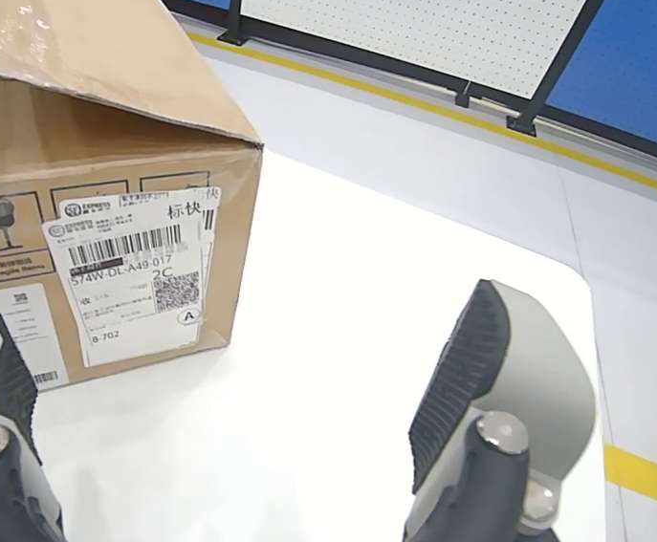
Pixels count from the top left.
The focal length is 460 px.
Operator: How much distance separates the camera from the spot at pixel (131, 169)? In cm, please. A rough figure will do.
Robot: 19 cm from the camera.
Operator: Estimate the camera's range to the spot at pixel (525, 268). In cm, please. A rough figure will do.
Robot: Looks like 48 cm.
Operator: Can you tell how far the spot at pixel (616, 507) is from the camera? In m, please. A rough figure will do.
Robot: Roughly 1.06 m from the viewpoint.
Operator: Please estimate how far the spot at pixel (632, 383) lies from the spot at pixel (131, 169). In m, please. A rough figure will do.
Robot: Close to 1.49 m.
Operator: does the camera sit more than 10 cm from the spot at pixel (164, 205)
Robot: Yes.
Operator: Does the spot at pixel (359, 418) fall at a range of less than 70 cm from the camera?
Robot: Yes.
